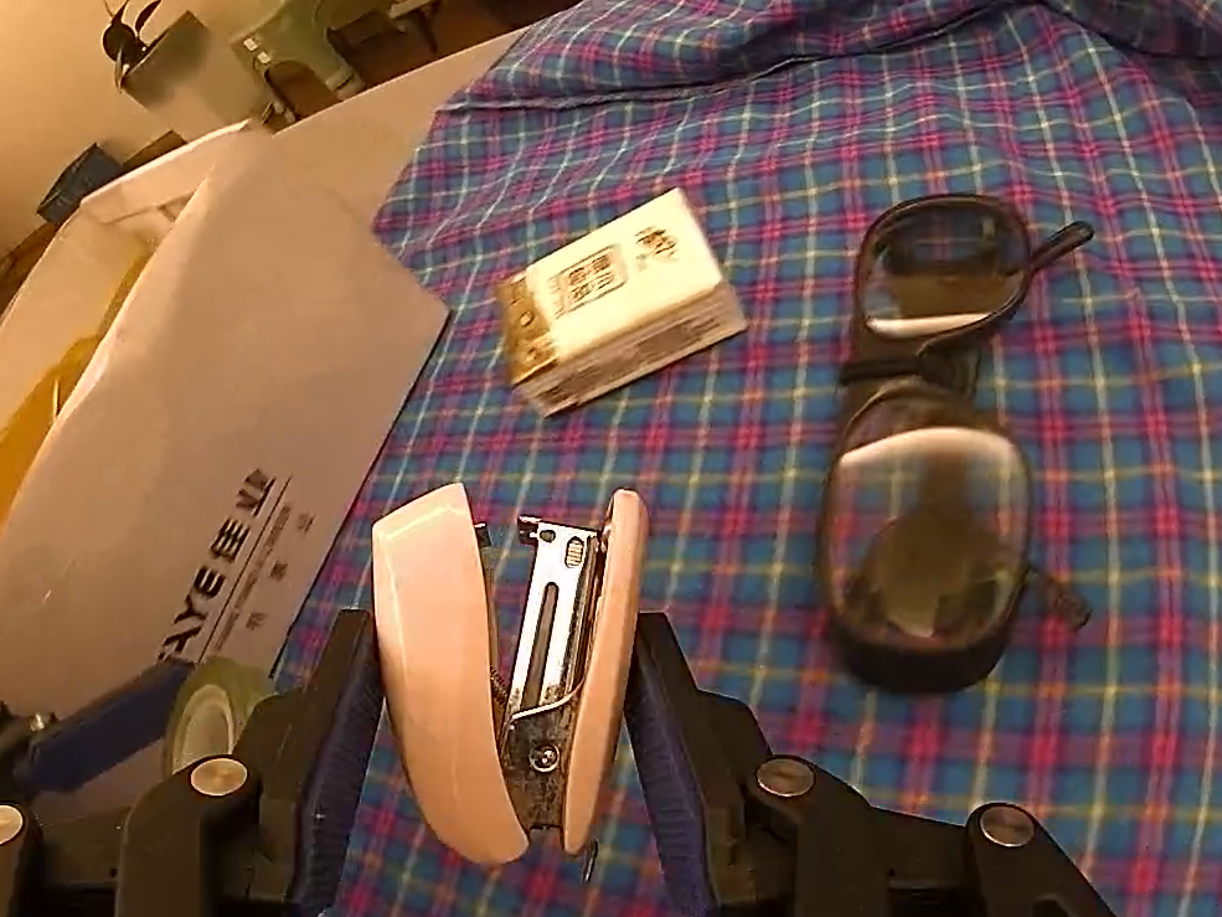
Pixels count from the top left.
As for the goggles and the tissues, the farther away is the tissues.
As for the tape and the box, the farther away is the box.
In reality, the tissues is 74 mm wide.
